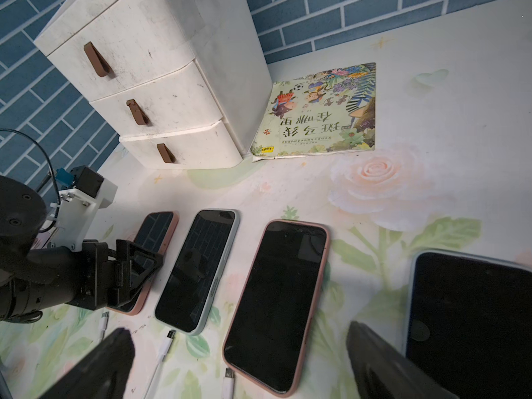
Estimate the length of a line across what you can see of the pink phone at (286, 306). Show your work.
Real size ≈ 7.3 cm
Edges: (240, 296), (313, 313)
Size in the image = sqrt((313 - 240)^2 + (313 - 296)^2) = 75 px
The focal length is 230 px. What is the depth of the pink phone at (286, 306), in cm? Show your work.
Depth = focal length * real size / size in the image = 230 * 7.3 / 75 = 22.4 cm
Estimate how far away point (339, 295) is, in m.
0.211
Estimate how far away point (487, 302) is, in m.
0.161
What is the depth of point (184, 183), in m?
0.418
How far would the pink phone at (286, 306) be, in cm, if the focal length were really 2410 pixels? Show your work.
Depth = focal length * real size / size in the image = 2410 * 7.3 / 75 = 234.6 cm
